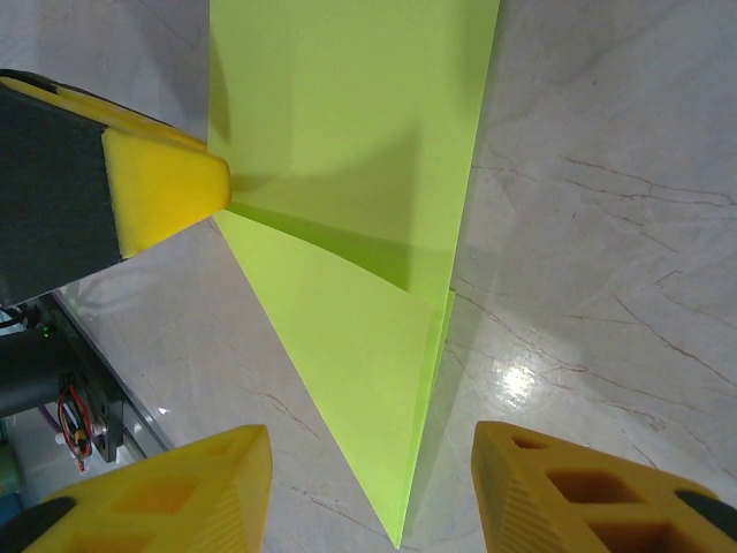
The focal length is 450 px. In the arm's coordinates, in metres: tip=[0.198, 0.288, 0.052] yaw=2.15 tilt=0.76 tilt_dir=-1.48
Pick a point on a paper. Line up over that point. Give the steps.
Paper: pixel (347, 103)
Going straight down, the gripper lands at: (469, 387)
Gap right in the picture ≈ -0.035 m
Gap up in the picture ≈ 0.080 m
Picture right, in the arm's axes = (cos(yaw), sin(yaw)) = (cos(2.15), sin(2.15)) = (-0.547, 0.837)
Picture up, in the arm's axes = (-sin(yaw), cos(yaw)) = (-0.837, -0.547)
Move = gap right · picture right + gap up · picture up = -0.035 · (-0.547, 0.837) + 0.080 · (-0.837, -0.547) = (-0.048, -0.073) m
Goal = tip + move = (0.198, 0.288) + (-0.048, -0.073) = (0.150, 0.215) m
Distance to move = √((-0.048)² + (-0.073)²) = 0.087 m
Lined up already (within 0.02 m)? 0.087 ≥ 0.02, so no
